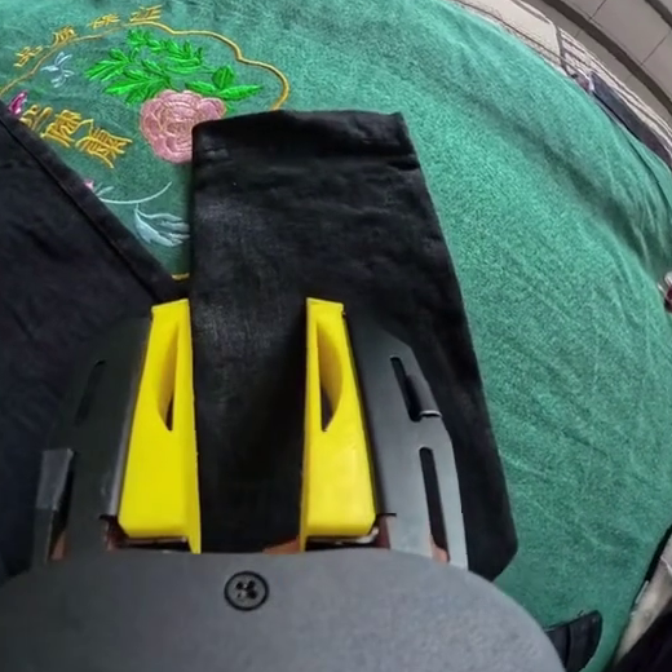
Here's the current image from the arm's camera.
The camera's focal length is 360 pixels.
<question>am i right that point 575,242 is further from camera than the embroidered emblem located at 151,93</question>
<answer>yes</answer>
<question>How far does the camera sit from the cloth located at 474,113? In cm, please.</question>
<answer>26.0 cm</answer>
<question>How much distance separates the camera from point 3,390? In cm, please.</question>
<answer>13.4 cm</answer>
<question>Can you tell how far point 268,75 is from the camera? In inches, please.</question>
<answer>8.5 in</answer>
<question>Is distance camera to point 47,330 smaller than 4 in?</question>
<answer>no</answer>
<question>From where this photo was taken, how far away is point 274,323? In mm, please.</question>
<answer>178 mm</answer>
